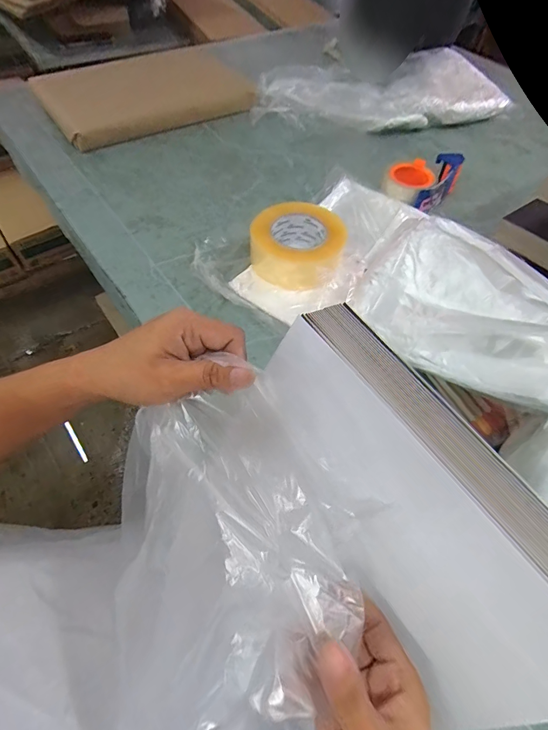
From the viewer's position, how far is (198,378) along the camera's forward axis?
0.238 meters

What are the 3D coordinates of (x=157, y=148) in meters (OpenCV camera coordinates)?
(-0.235, -0.436, 0.749)

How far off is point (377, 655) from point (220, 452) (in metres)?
0.155

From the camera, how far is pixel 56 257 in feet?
5.213

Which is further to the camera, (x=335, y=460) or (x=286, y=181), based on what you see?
(x=286, y=181)

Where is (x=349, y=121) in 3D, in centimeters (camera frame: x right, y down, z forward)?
(16.0, -51.7, 79.1)

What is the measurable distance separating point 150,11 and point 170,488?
84.12 inches

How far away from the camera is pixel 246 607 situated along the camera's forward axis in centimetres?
20.8

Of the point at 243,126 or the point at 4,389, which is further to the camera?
the point at 243,126

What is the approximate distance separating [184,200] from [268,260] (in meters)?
0.244

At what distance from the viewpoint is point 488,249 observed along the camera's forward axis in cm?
41.8

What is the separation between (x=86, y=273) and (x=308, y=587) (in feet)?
5.485

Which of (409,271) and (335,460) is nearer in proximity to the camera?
(335,460)

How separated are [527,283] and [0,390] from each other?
1.554 ft

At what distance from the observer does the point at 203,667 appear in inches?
7.81

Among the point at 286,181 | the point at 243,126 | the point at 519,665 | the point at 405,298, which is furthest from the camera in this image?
the point at 243,126

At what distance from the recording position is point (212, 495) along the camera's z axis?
0.223m

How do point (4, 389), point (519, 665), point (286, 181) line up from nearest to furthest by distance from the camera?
point (519, 665) < point (4, 389) < point (286, 181)

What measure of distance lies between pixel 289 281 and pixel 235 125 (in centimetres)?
49.2

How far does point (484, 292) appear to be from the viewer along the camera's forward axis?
1.224 ft

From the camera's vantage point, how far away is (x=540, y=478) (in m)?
0.296

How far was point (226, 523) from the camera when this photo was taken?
0.219 metres

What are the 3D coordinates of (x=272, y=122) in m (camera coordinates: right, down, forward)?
(-0.003, -0.539, 0.827)
